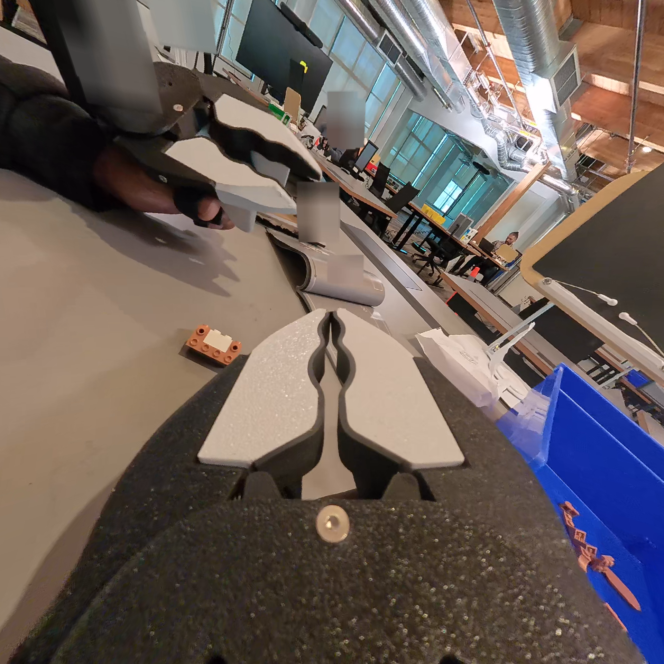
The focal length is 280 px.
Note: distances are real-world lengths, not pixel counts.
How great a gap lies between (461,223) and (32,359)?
448.7cm

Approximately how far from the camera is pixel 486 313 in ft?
5.217

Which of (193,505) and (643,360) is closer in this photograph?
(193,505)

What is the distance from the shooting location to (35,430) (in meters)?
0.122

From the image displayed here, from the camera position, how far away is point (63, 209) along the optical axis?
22.7cm

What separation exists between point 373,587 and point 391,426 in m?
0.034

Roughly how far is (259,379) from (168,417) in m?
0.100

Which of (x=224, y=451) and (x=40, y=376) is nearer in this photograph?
(x=224, y=451)

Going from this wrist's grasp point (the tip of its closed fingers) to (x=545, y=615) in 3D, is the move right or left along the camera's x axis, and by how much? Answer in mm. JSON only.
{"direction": "right", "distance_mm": 31}

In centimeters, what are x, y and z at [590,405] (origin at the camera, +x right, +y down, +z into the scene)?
(29.8, 8.4, 32.1)

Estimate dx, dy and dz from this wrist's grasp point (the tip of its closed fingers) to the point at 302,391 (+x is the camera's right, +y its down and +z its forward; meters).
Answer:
(-0.008, 0.027, -0.062)

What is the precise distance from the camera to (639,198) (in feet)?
1.456

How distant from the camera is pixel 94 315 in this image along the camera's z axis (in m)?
0.175

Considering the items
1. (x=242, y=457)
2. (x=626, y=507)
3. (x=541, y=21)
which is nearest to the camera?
(x=242, y=457)

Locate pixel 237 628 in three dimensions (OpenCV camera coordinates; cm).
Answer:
(-1.3, 4.1, 3.9)

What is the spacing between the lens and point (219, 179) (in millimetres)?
185

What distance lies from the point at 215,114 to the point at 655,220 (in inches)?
24.45

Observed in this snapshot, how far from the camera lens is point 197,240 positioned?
0.978 ft

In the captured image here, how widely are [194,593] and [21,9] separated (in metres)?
3.901

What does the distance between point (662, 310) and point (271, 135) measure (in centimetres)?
55.9

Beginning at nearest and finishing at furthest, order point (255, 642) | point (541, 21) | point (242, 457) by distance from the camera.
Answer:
point (255, 642), point (242, 457), point (541, 21)

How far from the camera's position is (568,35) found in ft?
11.502

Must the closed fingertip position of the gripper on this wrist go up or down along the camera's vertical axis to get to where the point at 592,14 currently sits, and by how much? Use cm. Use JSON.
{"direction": "up", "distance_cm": 366.5}

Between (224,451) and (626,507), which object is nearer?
(224,451)

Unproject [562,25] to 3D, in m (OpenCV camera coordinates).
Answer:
(2.868, -3.811, 3.467)

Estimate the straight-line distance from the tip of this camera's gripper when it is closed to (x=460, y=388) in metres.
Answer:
0.284

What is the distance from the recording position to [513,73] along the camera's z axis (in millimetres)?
4584
